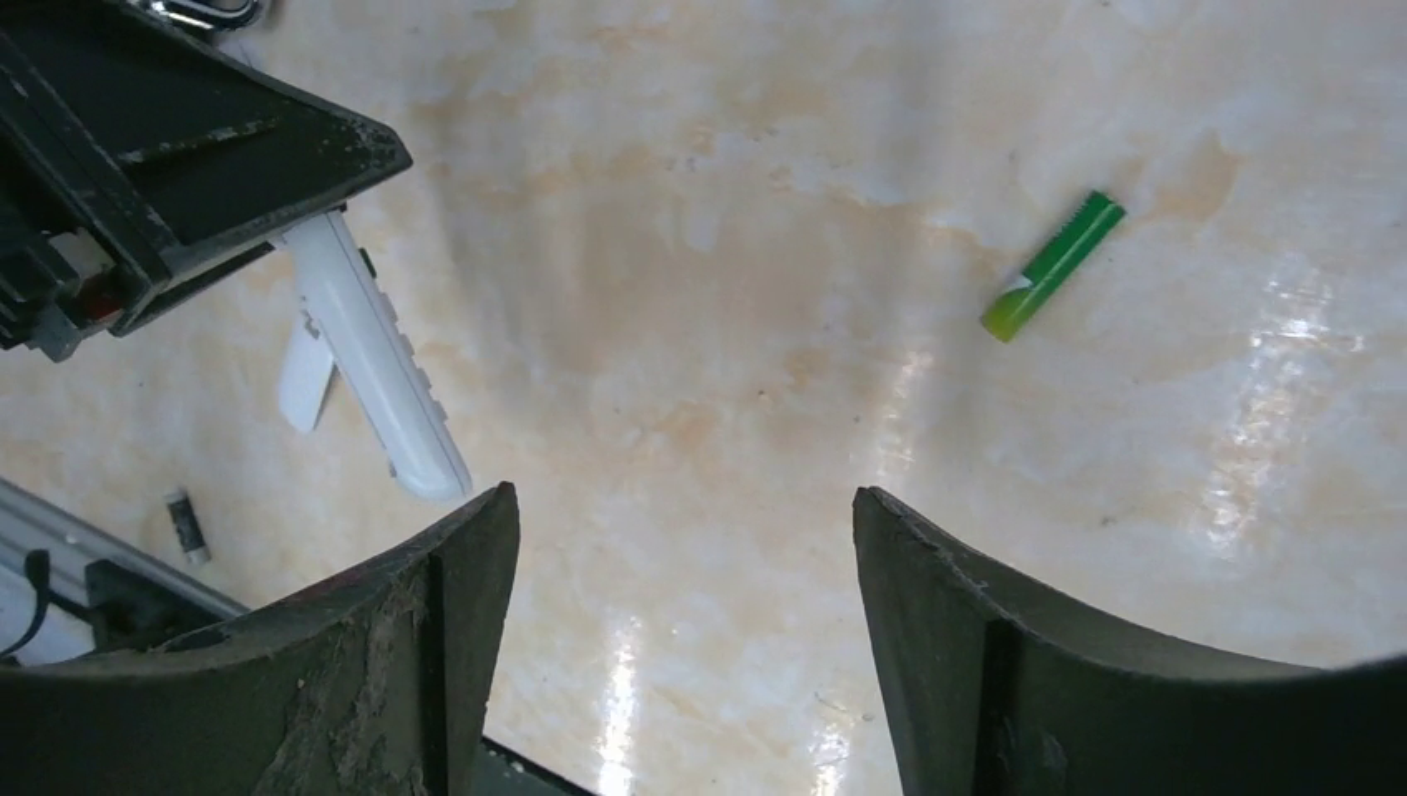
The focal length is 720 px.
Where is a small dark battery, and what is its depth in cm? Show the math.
Position in the image: (188, 523)
Endpoints: (175, 491), (199, 563)
Apparent span = √((199 - 175)² + (563 - 491)²) = 76 px
Real span ≈ 4.2 cm
Distance = focal length × real span / apparent span = 720 × 4.2 / 76 = 39.8 cm
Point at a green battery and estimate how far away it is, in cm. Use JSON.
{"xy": [1052, 266], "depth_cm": 18.4}
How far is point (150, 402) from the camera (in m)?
0.391
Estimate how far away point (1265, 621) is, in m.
0.189
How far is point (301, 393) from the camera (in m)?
0.328
